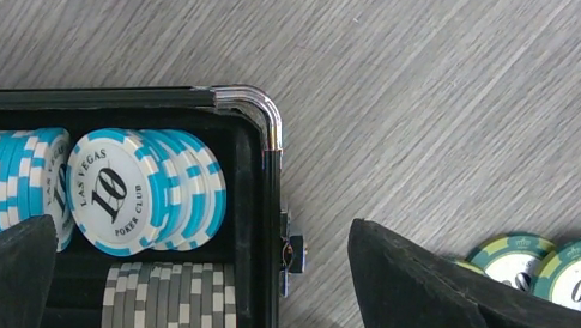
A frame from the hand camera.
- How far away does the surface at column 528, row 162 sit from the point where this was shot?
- 19.5 cm.
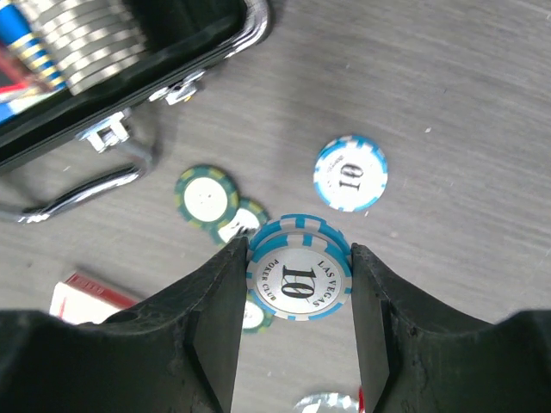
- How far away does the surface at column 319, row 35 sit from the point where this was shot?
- 18.2 cm.
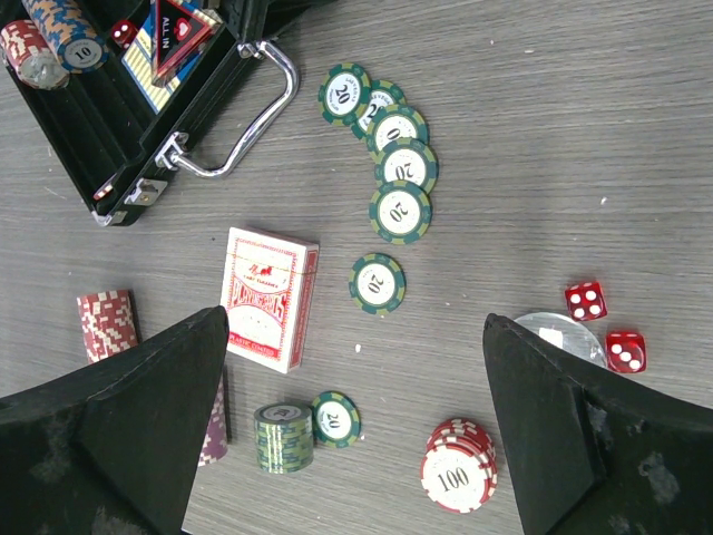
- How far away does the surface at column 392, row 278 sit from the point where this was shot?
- 30.7 cm.
